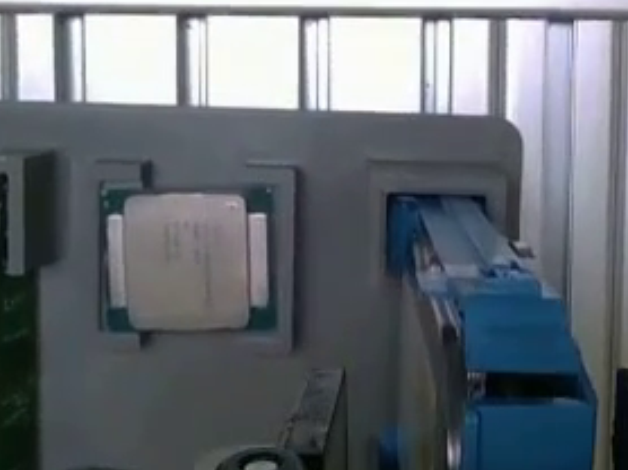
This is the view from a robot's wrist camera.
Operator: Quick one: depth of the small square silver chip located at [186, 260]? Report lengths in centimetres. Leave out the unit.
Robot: 28.2
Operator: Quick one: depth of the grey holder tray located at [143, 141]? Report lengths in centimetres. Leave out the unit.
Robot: 29.1
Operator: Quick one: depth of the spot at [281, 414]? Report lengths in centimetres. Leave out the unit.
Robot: 29.8
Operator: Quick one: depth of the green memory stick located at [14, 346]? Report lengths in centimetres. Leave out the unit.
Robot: 29.4
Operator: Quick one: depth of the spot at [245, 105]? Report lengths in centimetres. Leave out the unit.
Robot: 29.3
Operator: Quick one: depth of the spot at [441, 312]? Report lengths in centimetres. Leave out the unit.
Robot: 17.2
